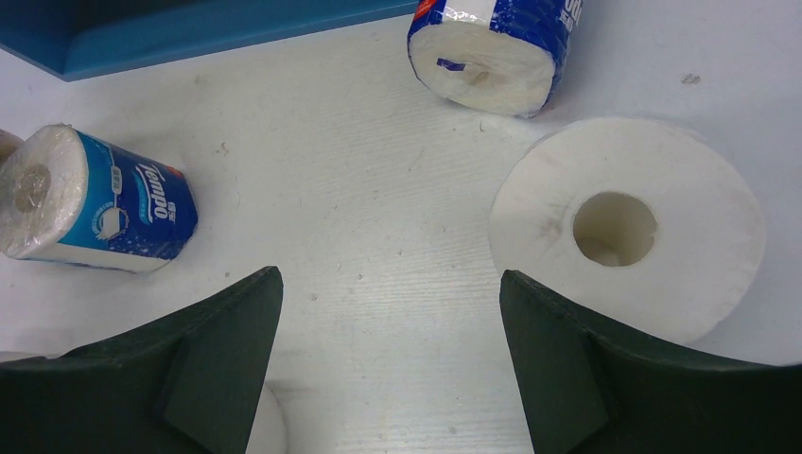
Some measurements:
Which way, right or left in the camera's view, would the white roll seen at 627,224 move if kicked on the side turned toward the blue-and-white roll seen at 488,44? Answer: Right.
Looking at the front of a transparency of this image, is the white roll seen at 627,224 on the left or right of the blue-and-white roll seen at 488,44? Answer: Right.
